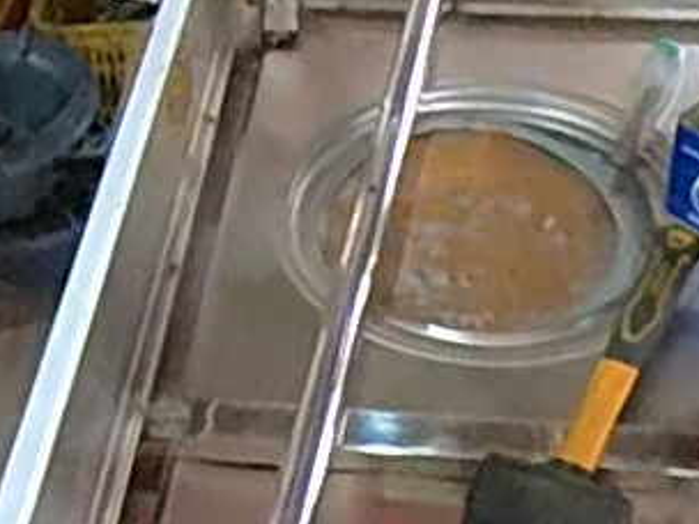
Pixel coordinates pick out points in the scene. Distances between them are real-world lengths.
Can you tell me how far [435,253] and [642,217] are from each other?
0.565ft

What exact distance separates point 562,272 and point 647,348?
144 mm

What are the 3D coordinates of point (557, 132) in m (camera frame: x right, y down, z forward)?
(0.184, -0.116, 1.255)

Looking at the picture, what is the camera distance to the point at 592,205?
1193mm

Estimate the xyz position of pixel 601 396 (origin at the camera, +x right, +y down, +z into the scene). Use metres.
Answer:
(0.169, 0.091, 0.949)

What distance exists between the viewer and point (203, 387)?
1.04 meters

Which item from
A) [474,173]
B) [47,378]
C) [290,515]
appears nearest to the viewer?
[47,378]

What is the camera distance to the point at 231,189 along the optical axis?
3.897 ft

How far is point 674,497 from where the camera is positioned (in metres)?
0.95

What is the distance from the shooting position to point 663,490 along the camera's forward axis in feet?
3.14

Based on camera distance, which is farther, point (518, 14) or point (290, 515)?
point (518, 14)

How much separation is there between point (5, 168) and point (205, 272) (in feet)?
3.92

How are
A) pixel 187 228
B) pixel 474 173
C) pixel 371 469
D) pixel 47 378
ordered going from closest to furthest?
pixel 47 378 < pixel 371 469 < pixel 187 228 < pixel 474 173

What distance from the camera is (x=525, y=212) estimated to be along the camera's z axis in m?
1.21

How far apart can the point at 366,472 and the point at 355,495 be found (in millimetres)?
20

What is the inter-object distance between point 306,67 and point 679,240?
44.4 centimetres

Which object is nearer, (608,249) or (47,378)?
(47,378)

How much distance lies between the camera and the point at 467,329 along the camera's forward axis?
3.599ft

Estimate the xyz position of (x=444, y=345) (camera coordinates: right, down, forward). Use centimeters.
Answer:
(7.3, 6.5, 107.9)

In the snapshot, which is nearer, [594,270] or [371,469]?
[371,469]

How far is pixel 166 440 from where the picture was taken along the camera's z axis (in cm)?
98.3

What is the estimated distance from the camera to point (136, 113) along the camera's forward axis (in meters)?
0.92

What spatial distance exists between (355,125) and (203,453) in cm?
38.0
